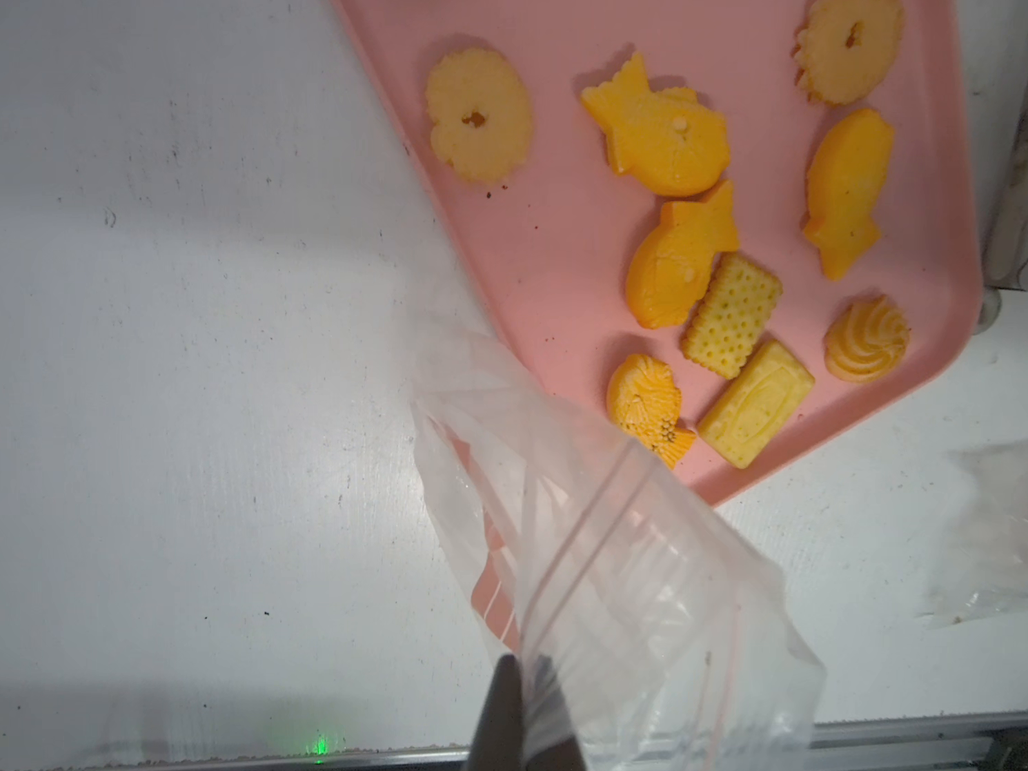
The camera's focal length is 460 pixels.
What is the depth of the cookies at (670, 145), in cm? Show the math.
Real size ≈ 6.2 cm
Opposite edges: (599, 84), (714, 183)
Apparent size = √((714 - 599)² + (183 - 84)²) = 152 px
Distance from the camera = focal length × real size / apparent size = 460 × 6.2 / 152 = 18.8 cm
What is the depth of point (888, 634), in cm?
31.4
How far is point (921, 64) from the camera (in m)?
0.205
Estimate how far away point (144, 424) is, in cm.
20.1
